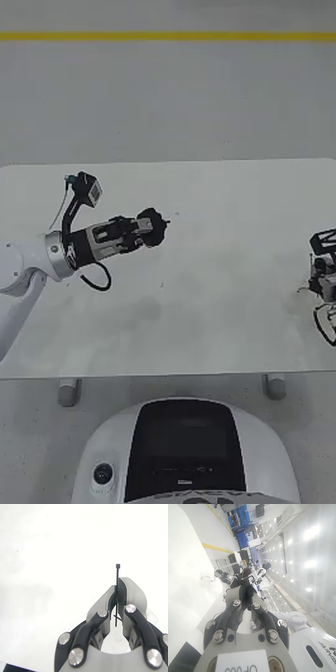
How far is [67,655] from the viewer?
72 millimetres

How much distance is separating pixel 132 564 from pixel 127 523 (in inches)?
4.24

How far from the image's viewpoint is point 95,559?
0.790 ft

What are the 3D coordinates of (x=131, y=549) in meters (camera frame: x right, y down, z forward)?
(0.109, -0.090, 0.217)

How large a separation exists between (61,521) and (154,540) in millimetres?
233

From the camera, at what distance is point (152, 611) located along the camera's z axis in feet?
0.62

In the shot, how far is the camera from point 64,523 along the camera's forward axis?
27.4cm

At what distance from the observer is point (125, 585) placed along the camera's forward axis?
0.10 metres

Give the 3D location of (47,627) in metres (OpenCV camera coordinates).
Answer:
(-0.069, 0.083, 0.256)

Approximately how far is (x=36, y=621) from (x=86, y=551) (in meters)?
0.19

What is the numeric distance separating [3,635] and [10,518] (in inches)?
10.80

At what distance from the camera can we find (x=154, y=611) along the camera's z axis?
0.19m

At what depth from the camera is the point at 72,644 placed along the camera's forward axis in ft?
0.24

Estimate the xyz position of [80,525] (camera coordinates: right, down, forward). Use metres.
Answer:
(-0.006, -0.155, 0.261)

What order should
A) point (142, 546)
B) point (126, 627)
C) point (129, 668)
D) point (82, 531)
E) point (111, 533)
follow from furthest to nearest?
1. point (82, 531)
2. point (111, 533)
3. point (142, 546)
4. point (126, 627)
5. point (129, 668)

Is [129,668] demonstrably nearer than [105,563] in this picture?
Yes

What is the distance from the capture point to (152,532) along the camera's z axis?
205 millimetres

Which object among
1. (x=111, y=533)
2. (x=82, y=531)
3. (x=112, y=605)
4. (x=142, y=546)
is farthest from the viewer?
(x=82, y=531)

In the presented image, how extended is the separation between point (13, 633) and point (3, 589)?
0.10m

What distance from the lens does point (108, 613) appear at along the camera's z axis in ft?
0.28

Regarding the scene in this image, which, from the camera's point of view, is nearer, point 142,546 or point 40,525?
point 142,546

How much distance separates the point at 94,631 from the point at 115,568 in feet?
0.58

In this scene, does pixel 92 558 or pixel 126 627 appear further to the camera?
pixel 92 558
